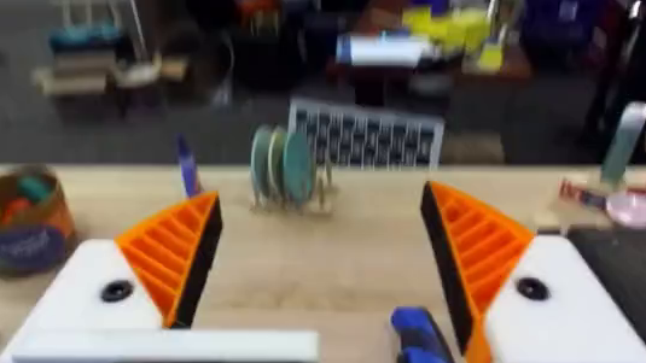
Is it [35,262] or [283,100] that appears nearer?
[35,262]

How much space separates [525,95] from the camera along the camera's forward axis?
10.257 feet

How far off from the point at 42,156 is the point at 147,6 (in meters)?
1.471

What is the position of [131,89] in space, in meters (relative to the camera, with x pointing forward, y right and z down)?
(3.139, -1.389, -0.665)

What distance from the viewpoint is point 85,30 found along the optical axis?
3.278 metres

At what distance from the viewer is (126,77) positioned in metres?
3.043

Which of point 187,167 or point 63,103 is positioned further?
point 63,103

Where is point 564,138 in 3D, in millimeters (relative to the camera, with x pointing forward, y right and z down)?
(2623, 1417, -257)

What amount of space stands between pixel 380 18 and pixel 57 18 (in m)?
5.313

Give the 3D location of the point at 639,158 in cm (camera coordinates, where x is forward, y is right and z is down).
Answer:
(209.8, 147.8, -10.9)

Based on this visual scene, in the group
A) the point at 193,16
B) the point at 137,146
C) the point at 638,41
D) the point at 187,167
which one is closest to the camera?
the point at 187,167

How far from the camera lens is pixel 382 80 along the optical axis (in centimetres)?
148.8

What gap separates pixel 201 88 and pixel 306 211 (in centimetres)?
293.4

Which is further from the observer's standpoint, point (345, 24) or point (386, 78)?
point (345, 24)

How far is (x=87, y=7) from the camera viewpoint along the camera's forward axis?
344.5 centimetres

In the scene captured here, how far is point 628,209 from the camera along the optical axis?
2.089ft

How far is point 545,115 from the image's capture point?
288.3cm

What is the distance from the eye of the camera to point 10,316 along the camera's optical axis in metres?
0.533

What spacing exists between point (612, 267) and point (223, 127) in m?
2.711

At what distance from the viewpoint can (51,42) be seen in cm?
322.9

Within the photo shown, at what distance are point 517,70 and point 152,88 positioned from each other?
2585mm

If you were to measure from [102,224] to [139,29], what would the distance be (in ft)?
10.771

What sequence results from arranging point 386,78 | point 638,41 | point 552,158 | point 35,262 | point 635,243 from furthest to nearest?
point 552,158
point 638,41
point 386,78
point 35,262
point 635,243
